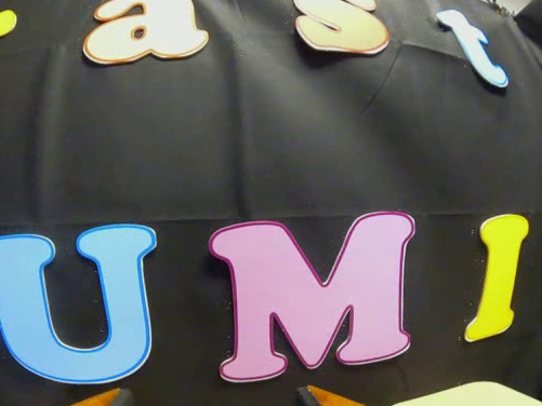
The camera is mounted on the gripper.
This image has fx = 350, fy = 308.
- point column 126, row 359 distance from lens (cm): 44.1
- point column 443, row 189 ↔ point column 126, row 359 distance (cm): 63.1
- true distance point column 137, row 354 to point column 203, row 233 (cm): 23.6
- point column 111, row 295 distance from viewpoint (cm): 44.7
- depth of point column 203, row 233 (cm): 49.2
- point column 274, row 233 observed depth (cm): 51.0
